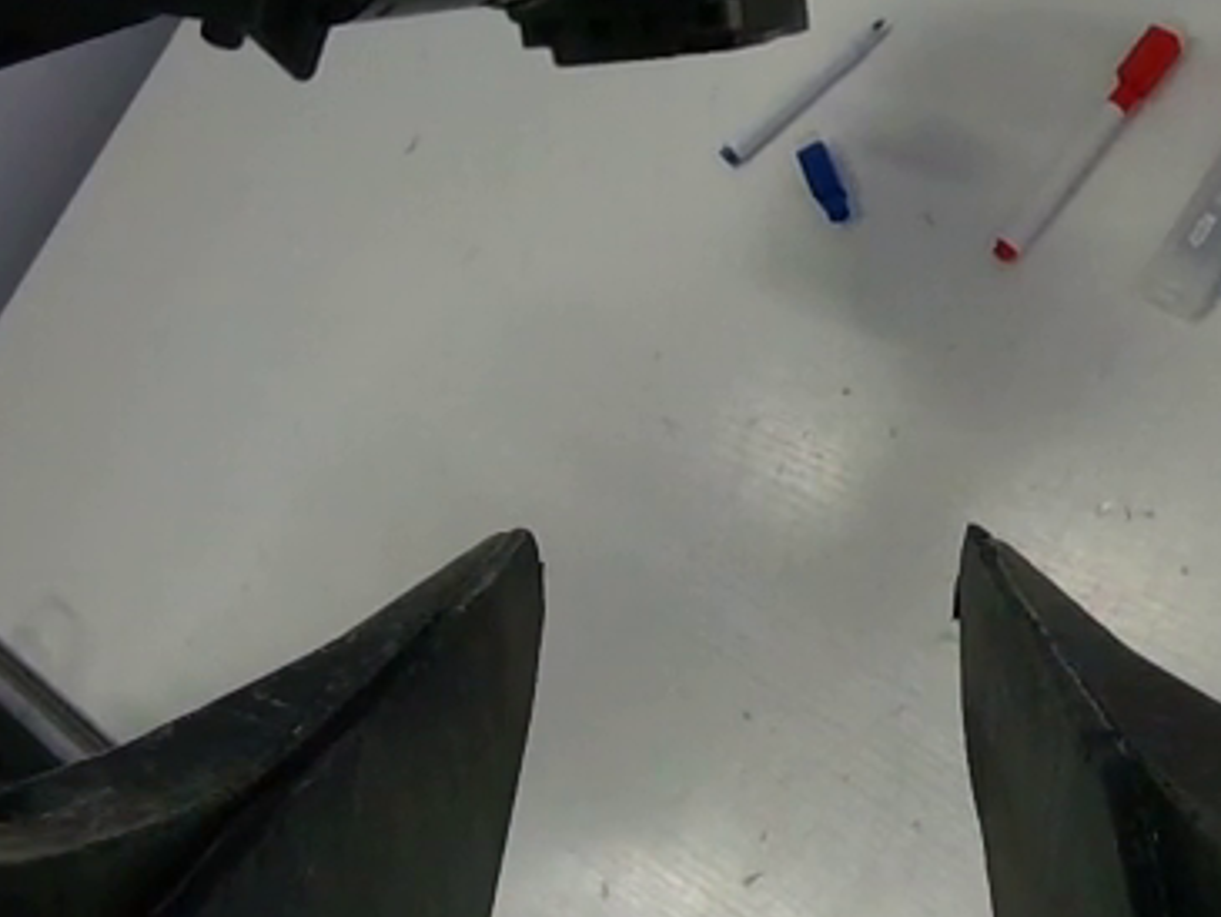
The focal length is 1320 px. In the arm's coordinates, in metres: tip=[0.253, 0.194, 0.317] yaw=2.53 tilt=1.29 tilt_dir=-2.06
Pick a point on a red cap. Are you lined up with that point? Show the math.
Red cap: pixel (1152, 58)
Going straight down, the gripper lands at: (1178, 810)
Offset right in the image ≈ 0.022 m
Offset up in the image ≈ 0.268 m
Image right, in the arm's axes = (cos(yaw), sin(yaw)) = (cos(2.53), sin(2.53)) = (-0.819, 0.574)
Image up, in the arm's axes = (-sin(yaw), cos(yaw)) = (-0.574, -0.819)
Move = offset right × image right + offset up × image up = 0.022 × (-0.819, 0.574) + 0.268 × (-0.574, -0.819) = (-0.172, -0.207) m
New position = tip + move = (0.253, 0.194) + (-0.172, -0.207) = (0.081, -0.013) m
Length of the move = √((-0.172)² + (-0.207)²) = 0.269 m
Lined up (within 0.02 m)? 0.269 ≥ 0.02, so no
